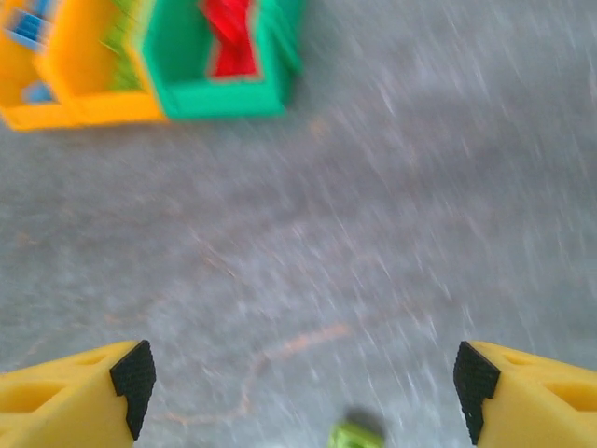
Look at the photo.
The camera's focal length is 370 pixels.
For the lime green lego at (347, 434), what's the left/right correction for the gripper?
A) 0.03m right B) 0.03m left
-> A)
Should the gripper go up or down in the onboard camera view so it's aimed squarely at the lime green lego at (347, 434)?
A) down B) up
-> A)
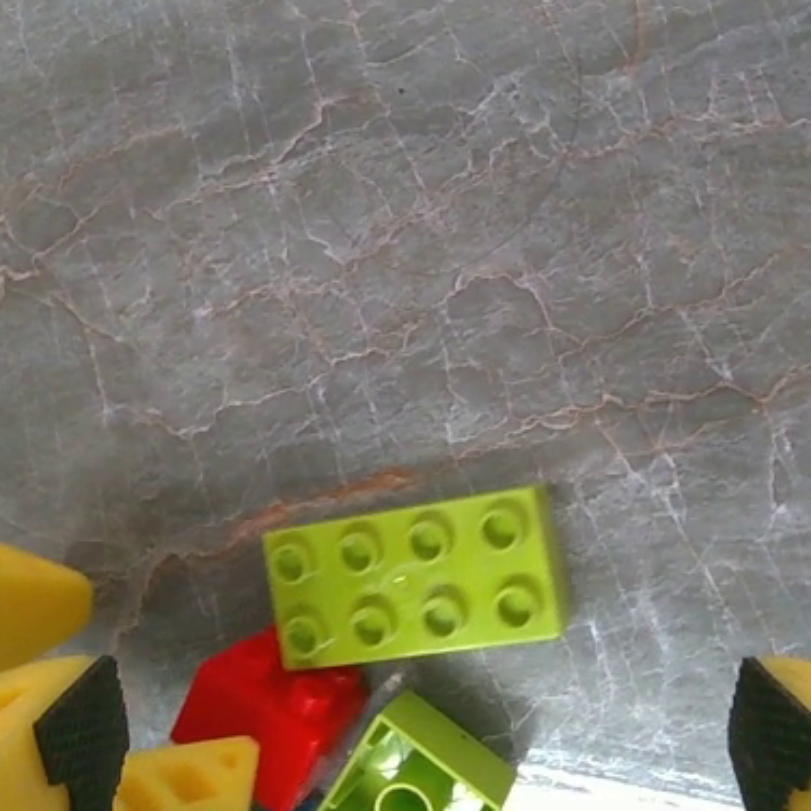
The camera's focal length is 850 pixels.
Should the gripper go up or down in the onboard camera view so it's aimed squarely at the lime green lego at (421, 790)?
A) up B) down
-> B)
